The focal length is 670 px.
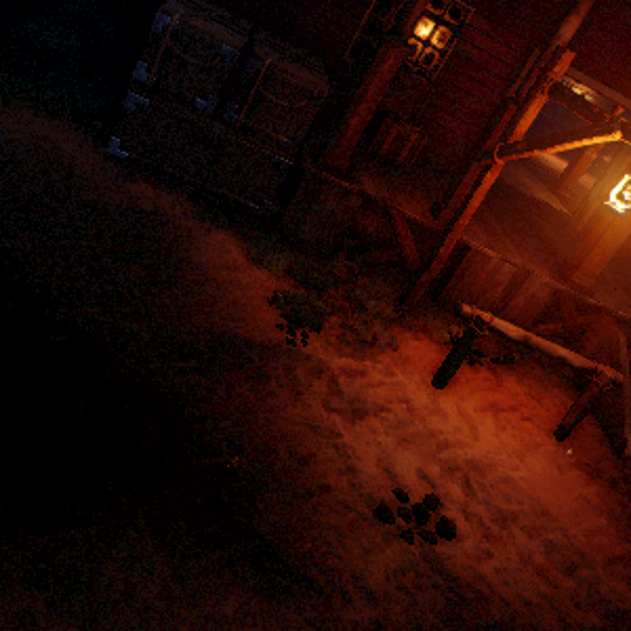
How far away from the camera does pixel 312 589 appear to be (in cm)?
425

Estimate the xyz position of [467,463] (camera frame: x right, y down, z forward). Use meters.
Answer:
(1.35, 1.27, 6.17)

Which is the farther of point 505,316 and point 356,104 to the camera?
point 505,316

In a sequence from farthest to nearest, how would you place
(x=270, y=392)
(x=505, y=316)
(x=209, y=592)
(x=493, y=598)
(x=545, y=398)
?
(x=505, y=316)
(x=545, y=398)
(x=270, y=392)
(x=493, y=598)
(x=209, y=592)

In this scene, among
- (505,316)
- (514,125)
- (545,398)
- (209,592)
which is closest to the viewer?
(209,592)

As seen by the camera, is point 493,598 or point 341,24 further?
point 341,24

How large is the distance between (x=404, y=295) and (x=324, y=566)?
392 cm

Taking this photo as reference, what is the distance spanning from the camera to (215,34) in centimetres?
710

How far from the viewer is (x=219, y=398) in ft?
17.1

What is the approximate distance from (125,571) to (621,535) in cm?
468

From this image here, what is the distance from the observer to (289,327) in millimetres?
6509

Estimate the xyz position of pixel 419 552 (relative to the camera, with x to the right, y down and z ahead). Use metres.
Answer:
(0.73, 1.62, 4.95)

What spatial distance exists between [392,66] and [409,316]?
2.85m

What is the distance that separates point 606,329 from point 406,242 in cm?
277

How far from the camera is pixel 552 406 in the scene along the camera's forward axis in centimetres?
790

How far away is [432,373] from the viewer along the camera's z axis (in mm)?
7203

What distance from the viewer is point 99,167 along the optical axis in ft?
24.1

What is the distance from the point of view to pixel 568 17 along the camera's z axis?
7035 mm

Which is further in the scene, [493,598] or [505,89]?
[505,89]

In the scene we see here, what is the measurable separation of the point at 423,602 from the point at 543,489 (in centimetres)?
228

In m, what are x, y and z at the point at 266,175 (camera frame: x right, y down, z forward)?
(-0.60, -1.72, 7.99)

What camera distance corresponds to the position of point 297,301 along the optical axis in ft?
22.1

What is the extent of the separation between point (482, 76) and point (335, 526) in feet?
25.2
